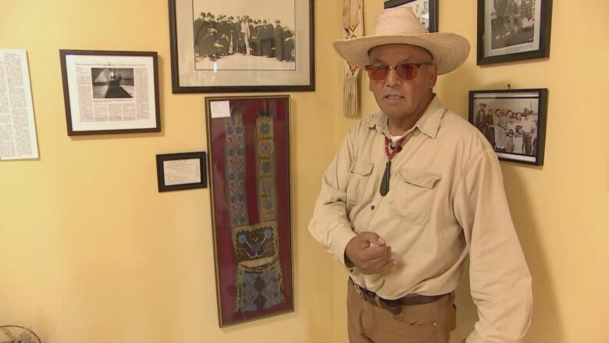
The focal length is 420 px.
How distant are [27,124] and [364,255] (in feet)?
4.57

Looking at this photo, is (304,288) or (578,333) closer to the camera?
(578,333)

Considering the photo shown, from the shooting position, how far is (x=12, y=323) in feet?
5.71

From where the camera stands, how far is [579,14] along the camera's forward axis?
1050 millimetres

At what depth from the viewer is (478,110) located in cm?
137

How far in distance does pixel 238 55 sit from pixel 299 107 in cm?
39

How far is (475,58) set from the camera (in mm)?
1384

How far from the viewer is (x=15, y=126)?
1640 millimetres

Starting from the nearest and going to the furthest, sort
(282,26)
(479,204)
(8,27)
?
(479,204) → (8,27) → (282,26)

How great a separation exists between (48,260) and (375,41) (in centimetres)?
158

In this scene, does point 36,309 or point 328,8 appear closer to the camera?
point 36,309

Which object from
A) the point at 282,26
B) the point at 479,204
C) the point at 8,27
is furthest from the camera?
the point at 282,26

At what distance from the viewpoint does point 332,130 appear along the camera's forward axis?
222cm

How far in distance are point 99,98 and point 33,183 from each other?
1.41 feet

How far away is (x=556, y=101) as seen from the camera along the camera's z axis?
1127 mm

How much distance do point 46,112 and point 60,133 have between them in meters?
0.10

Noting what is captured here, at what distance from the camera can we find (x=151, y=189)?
6.19 feet

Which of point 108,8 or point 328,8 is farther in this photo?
point 328,8

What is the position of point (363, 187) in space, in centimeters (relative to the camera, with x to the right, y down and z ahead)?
(20, 6, 144)

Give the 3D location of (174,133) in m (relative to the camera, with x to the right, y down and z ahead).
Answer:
(-0.58, -0.17, 1.88)

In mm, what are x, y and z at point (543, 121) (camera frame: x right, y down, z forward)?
(653, -136, 1151)

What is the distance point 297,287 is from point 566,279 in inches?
54.5

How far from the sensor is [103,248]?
1.84 meters
